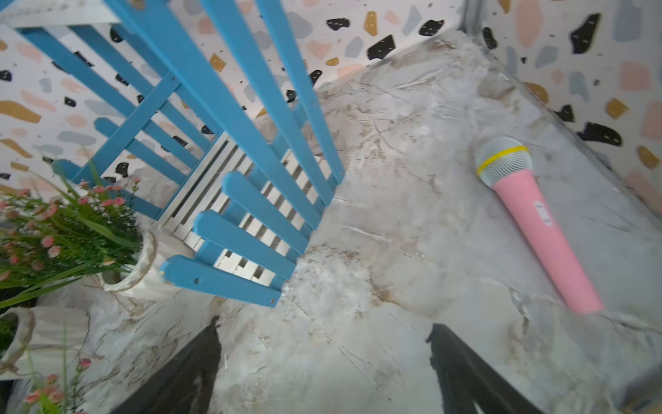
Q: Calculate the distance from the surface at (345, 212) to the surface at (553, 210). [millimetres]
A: around 239 mm
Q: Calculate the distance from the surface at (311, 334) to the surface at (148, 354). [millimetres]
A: around 251 mm
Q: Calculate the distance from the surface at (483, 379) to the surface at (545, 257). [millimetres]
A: around 236 mm
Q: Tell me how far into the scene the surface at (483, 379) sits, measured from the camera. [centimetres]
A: around 6.6 cm
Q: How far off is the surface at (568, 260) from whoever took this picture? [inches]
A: around 8.5 in
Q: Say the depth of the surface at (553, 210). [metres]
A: around 0.258 m
